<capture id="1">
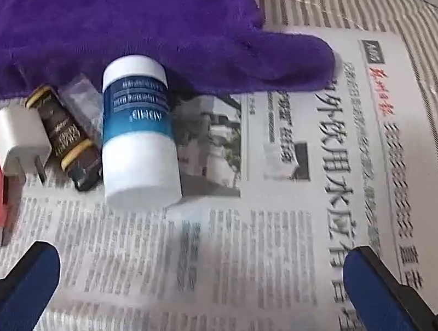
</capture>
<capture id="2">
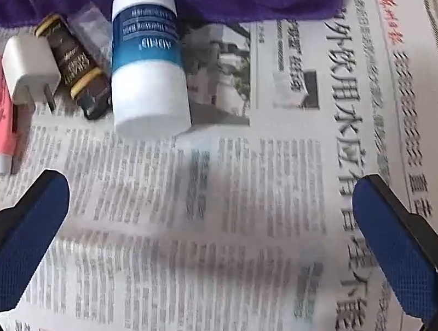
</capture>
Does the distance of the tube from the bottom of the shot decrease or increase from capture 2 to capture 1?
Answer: decrease
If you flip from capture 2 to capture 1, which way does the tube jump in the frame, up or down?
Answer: down
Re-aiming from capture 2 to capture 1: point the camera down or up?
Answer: up
